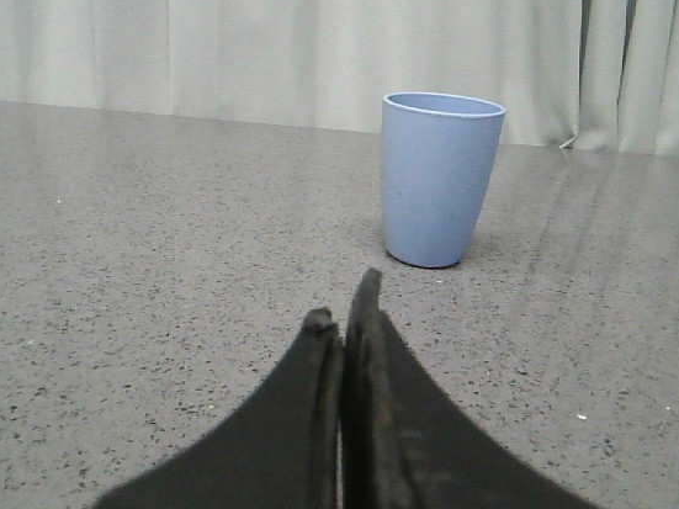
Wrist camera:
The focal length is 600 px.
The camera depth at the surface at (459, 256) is 16.0 inches.
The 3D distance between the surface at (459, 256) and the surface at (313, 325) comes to 12.0 inches.
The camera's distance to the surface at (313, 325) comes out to 4.5 inches.
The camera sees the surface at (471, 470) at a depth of 2.7 inches.
